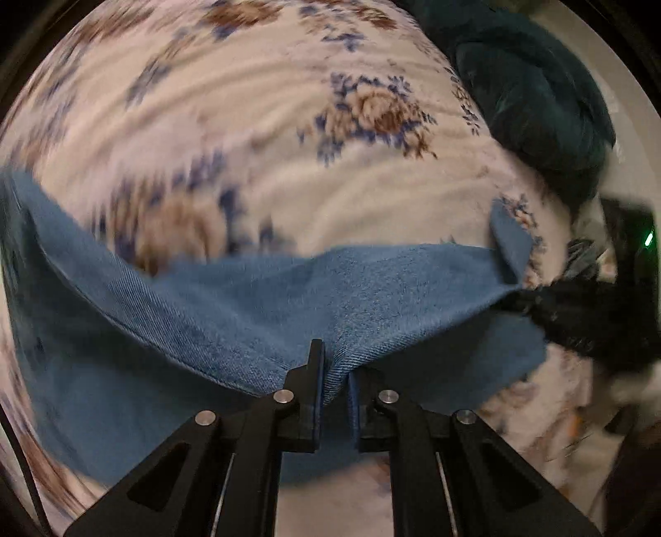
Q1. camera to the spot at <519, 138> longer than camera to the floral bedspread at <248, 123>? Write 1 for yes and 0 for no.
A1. 1

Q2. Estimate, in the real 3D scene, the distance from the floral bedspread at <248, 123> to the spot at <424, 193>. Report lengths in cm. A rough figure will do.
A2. Roughly 25 cm.

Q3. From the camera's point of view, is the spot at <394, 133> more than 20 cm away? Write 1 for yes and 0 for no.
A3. 1

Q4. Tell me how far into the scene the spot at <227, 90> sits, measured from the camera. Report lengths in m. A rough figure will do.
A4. I'd estimate 0.24 m.

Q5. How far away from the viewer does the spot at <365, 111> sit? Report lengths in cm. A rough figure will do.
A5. Close to 31 cm.

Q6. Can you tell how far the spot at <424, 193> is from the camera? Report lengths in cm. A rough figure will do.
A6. Approximately 32 cm.

